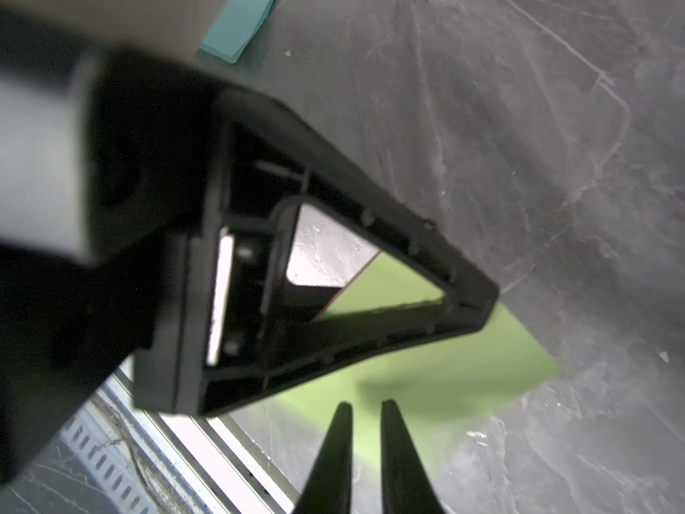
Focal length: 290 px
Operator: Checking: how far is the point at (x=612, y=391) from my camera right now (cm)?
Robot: 16.3
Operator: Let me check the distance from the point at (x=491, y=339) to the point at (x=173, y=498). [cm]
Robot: 29.4
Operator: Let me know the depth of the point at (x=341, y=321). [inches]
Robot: 3.3
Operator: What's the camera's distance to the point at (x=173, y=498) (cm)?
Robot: 25.3
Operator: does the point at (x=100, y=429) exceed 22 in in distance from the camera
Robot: no
